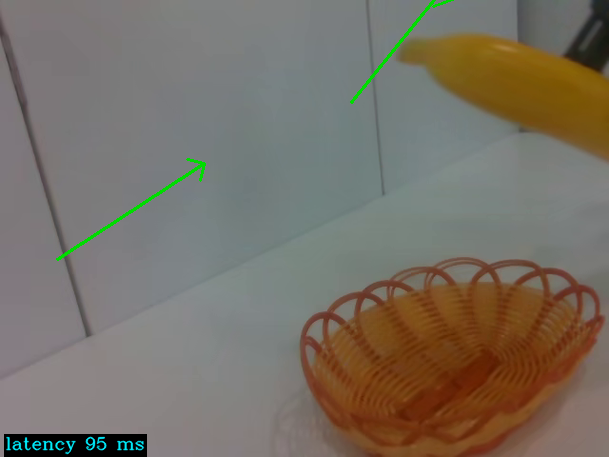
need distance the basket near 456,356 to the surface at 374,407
~6.7 centimeters
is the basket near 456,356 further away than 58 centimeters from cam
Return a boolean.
false
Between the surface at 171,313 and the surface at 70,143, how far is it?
~15.5 centimeters
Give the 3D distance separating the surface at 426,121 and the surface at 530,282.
~35.2 centimeters
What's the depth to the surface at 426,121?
~74.4 centimeters
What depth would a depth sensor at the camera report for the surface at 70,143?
~42.4 centimeters
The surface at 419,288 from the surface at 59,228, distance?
~27.6 centimeters
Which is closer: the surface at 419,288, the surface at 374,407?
the surface at 374,407
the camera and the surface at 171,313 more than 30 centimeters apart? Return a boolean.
true
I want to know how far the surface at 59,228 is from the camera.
~43.0 centimeters
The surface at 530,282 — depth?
~44.2 centimeters
